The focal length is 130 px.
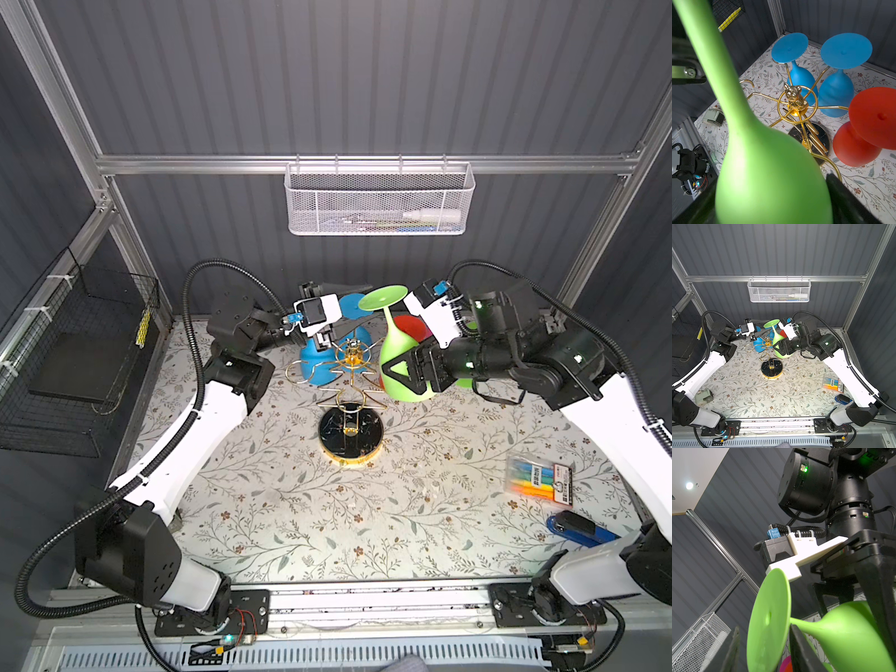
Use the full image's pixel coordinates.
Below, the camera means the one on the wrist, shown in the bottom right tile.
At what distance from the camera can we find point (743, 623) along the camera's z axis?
0.638 m

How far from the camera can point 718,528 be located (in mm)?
728

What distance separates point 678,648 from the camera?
35.5 cm

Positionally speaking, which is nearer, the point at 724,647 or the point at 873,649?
the point at 724,647

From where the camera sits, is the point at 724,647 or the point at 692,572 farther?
the point at 692,572

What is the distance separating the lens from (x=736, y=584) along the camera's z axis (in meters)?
0.703

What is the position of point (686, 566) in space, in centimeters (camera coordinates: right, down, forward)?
(-45.8, 2.7, 52.7)

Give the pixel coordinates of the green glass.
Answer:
(769,618)

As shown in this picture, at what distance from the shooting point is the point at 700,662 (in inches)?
13.30

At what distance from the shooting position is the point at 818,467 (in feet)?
0.525

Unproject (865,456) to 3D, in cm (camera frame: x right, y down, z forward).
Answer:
(9.8, -11.9, 17.3)

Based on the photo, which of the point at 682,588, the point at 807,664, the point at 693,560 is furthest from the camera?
the point at 693,560

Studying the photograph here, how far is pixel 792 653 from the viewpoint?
0.085 metres

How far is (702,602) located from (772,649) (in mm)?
575

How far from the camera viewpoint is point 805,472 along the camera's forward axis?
0.154 meters

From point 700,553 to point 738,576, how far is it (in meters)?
0.255

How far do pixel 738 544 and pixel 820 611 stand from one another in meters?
0.678

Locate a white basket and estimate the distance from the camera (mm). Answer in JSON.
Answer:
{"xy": [700, 642], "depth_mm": 349}

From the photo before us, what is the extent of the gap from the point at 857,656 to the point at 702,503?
880 millimetres
